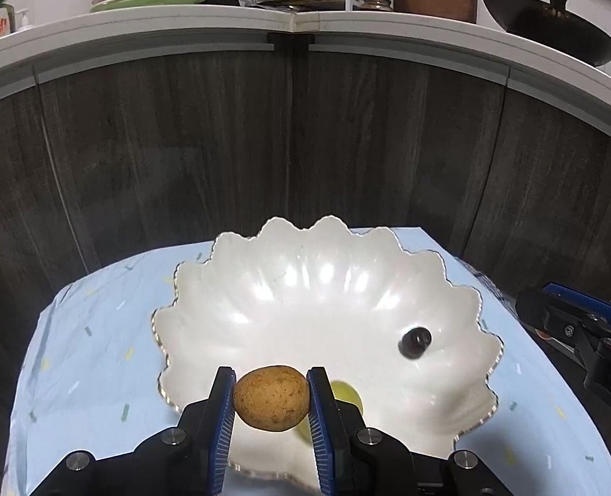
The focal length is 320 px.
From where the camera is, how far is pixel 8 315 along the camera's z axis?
298 mm

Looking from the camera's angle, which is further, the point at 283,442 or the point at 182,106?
the point at 182,106

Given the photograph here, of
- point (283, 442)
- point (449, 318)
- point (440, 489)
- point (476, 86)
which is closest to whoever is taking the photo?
point (440, 489)

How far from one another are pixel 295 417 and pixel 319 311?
237mm

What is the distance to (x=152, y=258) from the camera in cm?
39.1

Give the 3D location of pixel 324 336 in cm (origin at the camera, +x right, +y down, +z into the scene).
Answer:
(1.9, 8.5, 30.2)

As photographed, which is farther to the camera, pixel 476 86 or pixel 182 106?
pixel 182 106

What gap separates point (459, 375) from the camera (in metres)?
0.236

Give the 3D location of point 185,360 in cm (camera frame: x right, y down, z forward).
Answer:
(-9.0, 8.4, 22.0)

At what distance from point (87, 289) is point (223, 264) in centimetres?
18.9

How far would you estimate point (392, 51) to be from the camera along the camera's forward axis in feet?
1.389

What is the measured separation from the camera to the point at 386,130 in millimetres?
496

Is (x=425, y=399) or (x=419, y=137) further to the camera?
(x=419, y=137)

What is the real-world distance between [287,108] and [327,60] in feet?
0.435

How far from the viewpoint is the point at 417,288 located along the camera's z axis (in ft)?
1.058

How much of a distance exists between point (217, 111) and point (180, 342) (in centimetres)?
38.9

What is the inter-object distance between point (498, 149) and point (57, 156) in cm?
58.4

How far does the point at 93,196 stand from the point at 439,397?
467mm

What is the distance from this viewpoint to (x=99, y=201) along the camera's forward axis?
1.235 ft

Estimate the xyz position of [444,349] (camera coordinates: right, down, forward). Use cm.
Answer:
(13.3, 9.1, 27.2)

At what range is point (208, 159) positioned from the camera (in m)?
0.503

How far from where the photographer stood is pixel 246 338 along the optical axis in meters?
0.289

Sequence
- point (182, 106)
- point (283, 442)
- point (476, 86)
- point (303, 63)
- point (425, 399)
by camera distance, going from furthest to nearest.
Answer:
point (303, 63)
point (182, 106)
point (476, 86)
point (425, 399)
point (283, 442)
